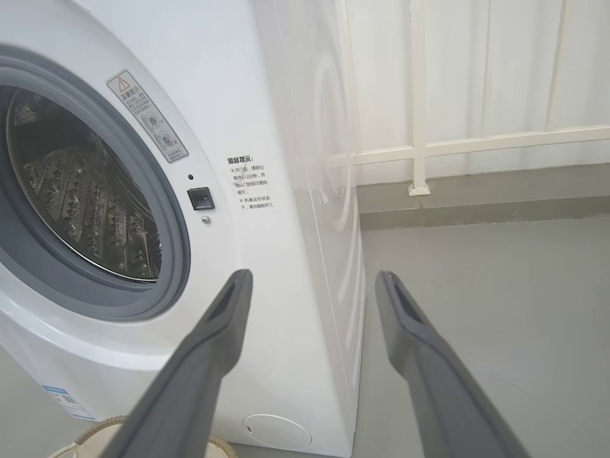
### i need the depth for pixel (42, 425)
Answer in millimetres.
Depth: 620 millimetres.

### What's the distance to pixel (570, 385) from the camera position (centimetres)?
Looks like 50.3 centimetres.

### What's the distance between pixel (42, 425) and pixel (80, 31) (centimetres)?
Best guess: 78.1 centimetres.

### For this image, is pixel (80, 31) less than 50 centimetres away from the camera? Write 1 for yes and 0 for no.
1

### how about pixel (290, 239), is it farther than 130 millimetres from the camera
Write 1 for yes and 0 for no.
1

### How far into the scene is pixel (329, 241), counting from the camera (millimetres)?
That's 351 millimetres.

